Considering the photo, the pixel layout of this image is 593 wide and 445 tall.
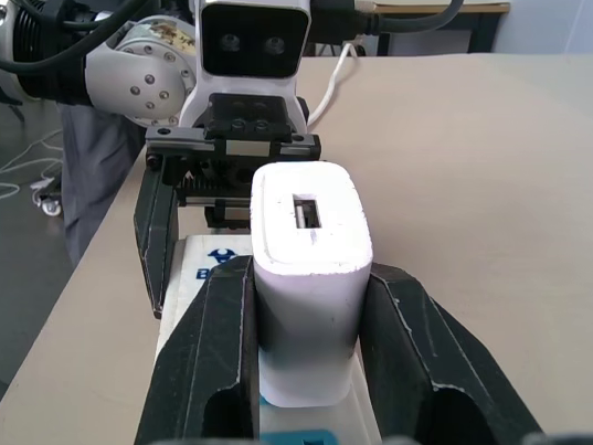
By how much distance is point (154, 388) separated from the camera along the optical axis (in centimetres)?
5.8

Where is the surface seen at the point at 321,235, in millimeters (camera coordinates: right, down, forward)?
(5, 3, 85)

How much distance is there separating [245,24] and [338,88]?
33.2cm

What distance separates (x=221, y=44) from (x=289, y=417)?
0.448ft

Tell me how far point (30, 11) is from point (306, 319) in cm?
24.9

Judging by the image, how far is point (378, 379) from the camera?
0.078 meters

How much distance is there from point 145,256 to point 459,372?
0.117 meters

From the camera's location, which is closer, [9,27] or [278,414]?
[278,414]

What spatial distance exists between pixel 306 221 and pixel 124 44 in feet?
0.666

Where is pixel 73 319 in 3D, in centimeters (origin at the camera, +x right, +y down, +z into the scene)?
(-9.4, 4.1, 17.6)

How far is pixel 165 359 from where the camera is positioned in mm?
62

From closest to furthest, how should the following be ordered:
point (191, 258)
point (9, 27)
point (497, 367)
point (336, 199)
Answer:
point (497, 367), point (336, 199), point (191, 258), point (9, 27)

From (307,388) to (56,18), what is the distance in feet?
0.796

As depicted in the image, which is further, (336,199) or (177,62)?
(177,62)

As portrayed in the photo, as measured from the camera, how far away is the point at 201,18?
0.515ft

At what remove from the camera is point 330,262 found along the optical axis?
8.0 cm

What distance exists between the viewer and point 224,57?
0.575ft

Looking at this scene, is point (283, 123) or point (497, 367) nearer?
point (497, 367)

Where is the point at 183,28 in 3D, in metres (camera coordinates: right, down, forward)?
(-0.067, -0.115, 0.254)

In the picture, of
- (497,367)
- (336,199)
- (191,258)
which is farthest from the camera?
(191,258)

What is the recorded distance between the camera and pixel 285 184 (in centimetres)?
9.9

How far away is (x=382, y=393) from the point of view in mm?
75

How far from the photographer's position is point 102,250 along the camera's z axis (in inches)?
8.53
